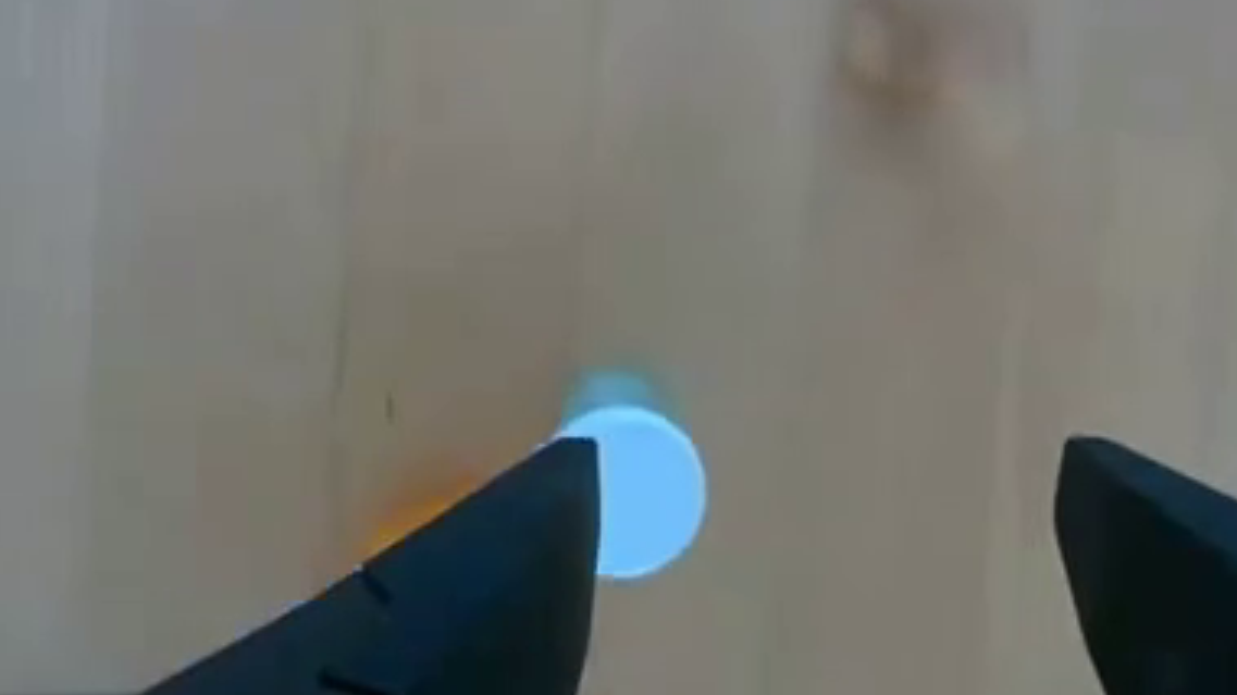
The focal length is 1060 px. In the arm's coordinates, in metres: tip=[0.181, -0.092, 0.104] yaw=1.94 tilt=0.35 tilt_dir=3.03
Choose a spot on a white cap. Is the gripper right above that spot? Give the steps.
White cap: at (647, 461)
Going straight down, the gripper lands at: (686, 381)
Error right in the picture ≈ -0.013 m
Error up in the picture ≈ -0.007 m
Picture right, in the arm's axes = (cos(yaw), sin(yaw)) = (cos(1.94), sin(1.94)) = (-0.361, 0.933)
Picture up, in the arm's axes = (-sin(yaw), cos(yaw)) = (-0.933, -0.361)
Move = error right × picture right + error up × picture up = -0.013 × (-0.361, 0.933) + (-0.007) × (-0.933, -0.361) = (0.011, -0.010) m
New position = tip + move = (0.181, -0.092) + (0.011, -0.010) = (0.192, -0.102) m
Length of the move = √(0.011² + (-0.010)²) = 0.015 m
Lined up (within 0.02 m)? 0.015 < 0.02, so yes
